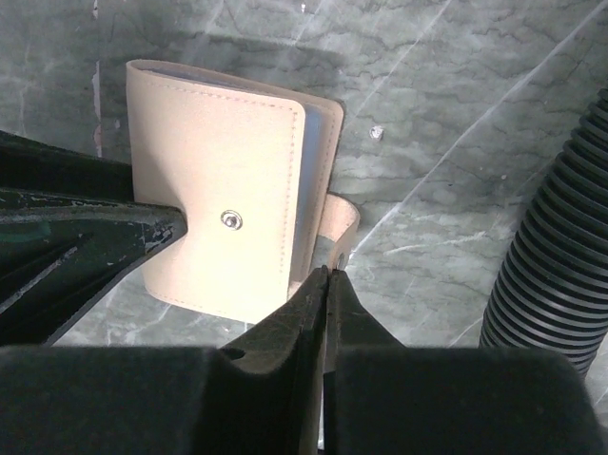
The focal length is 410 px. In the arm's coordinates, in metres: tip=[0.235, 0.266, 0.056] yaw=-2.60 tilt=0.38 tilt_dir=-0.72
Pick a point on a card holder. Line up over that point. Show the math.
Card holder: at (234, 136)
Going straight down, the gripper lands at: (342, 223)
Gap right in the picture ≈ -0.035 m
Gap up in the picture ≈ 0.047 m
Picture right, in the arm's axes = (cos(yaw), sin(yaw)) = (cos(-2.60), sin(-2.60)) = (-0.857, -0.516)
Picture up, in the arm's axes = (-sin(yaw), cos(yaw)) = (0.516, -0.857)
Move = gap right × picture right + gap up × picture up = -0.035 × (-0.857, -0.516) + 0.047 × (0.516, -0.857) = (0.054, -0.022) m
Target = tip + move = (0.235, 0.266) + (0.054, -0.022) = (0.289, 0.244) m
Length of the move = √(0.054² + (-0.022)²) = 0.058 m
Lined up already (within 0.02 m)? 0.058 ≥ 0.02, so no
